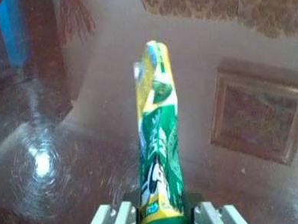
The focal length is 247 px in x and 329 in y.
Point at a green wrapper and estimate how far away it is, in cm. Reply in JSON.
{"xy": [156, 154], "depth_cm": 21.0}
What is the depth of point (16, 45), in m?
0.51
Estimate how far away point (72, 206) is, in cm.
24.3
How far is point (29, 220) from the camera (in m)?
0.23
